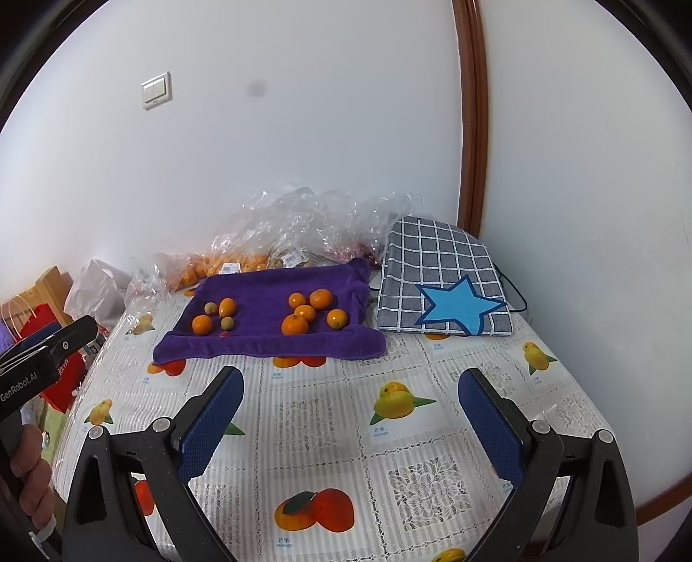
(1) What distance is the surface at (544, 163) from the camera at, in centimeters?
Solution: 39.1 centimeters.
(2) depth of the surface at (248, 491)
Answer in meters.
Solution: 0.220 meters.
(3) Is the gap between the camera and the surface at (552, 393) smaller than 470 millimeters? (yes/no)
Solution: Yes.
